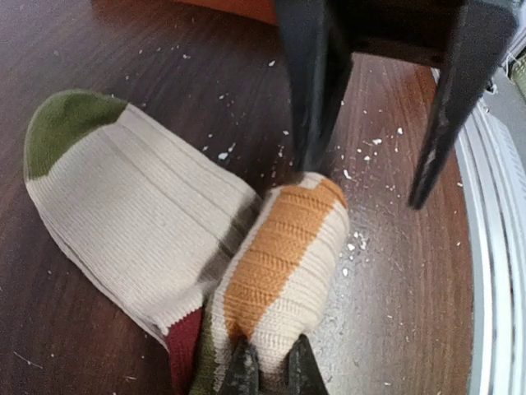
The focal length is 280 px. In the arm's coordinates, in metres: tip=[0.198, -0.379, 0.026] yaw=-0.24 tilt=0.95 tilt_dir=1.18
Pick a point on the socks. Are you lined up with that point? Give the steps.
Socks: at (283, 255)
Where the gripper would land, going straight down: (263, 346)
Offset right in the picture ≈ -0.002 m
Offset up in the picture ≈ 0.028 m
Picture right, in the arm's axes = (cos(yaw), sin(yaw)) = (cos(-0.24), sin(-0.24)) = (0.971, -0.238)
Picture up, in the arm's axes = (-sin(yaw), cos(yaw)) = (0.238, 0.971)
Move = offset right * picture right + offset up * picture up = -0.002 * (0.971, -0.238) + 0.028 * (0.238, 0.971) = (0.005, 0.028) m
Goal = tip + move = (0.198, -0.379) + (0.005, 0.028) = (0.203, -0.351) m
Distance to move = sqrt(0.005^2 + 0.028^2) = 0.028 m
Lined up (within 0.02 m)? 0.028 >= 0.02, so no
